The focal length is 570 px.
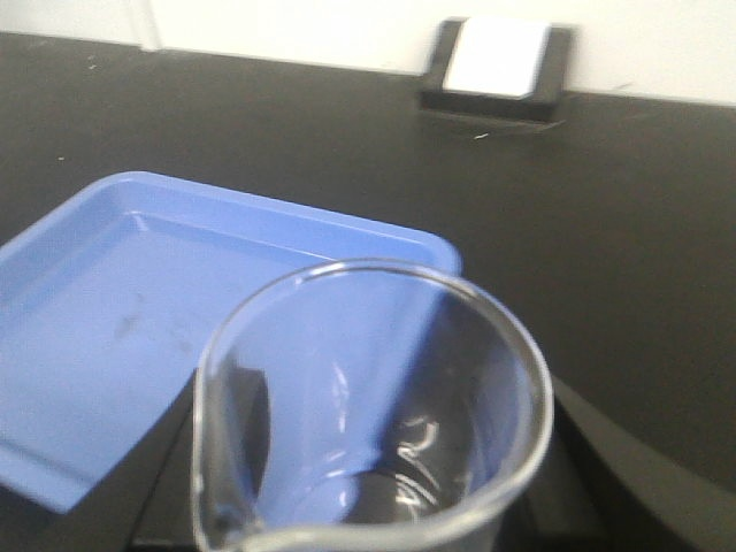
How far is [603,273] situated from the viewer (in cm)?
41.6

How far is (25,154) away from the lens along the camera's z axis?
1.994 feet

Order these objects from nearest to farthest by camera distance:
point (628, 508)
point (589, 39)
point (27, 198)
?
1. point (628, 508)
2. point (27, 198)
3. point (589, 39)

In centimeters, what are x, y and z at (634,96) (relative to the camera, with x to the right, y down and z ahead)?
(28.9, -17.6, 62.4)

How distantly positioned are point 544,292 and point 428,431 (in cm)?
30.7

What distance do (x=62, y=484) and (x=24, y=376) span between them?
0.397 ft

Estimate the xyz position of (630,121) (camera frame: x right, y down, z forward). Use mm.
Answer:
(267, -139, 585)

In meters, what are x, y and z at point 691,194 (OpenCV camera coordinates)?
(0.271, -0.053, 0.482)

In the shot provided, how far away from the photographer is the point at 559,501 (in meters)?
0.084

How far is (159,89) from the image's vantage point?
71.6 centimetres

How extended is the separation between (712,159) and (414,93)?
312mm

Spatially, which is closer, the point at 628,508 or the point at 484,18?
the point at 628,508

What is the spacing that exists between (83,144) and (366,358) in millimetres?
593

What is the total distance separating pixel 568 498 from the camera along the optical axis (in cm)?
8.4

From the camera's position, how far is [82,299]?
1.387ft

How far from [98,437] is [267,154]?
32.6 cm

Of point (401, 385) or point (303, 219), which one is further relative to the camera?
point (303, 219)

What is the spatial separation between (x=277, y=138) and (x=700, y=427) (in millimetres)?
455

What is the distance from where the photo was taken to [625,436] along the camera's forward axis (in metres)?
0.089

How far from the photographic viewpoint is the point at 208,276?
0.431 metres

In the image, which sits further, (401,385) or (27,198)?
(27,198)

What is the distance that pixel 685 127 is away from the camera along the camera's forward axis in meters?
0.567

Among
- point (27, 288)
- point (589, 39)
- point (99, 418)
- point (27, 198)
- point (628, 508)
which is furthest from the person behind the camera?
point (589, 39)
